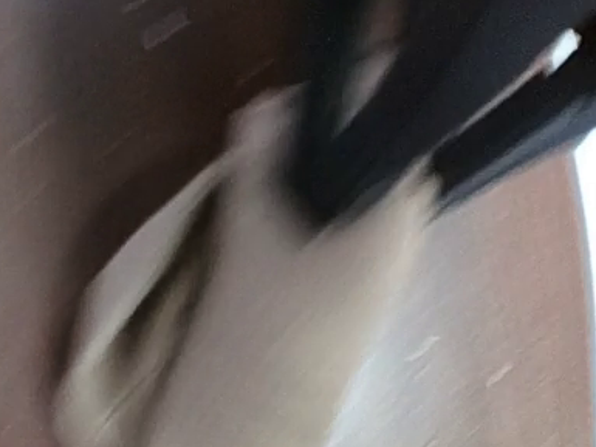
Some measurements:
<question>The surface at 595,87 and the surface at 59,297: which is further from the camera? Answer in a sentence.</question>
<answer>Of the surface at 595,87 and the surface at 59,297, the camera is farther from the surface at 59,297.</answer>
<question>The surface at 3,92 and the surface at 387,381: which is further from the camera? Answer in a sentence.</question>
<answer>Of the surface at 3,92 and the surface at 387,381, the camera is farther from the surface at 387,381.</answer>
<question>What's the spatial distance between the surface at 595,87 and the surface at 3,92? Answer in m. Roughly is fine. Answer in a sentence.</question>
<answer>The estimated distance from the surface at 3,92 to the surface at 595,87 is 0.12m.</answer>
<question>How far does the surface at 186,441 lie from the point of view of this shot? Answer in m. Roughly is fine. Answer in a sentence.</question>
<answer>The z-distance from the camera to the surface at 186,441 is 0.10m.</answer>
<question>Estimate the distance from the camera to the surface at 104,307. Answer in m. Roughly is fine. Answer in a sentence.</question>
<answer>Measured from the camera, the surface at 104,307 is 0.10m away.</answer>
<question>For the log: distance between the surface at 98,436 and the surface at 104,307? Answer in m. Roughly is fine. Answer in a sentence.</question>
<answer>The surface at 98,436 and the surface at 104,307 sit about 0.03m from each other.</answer>
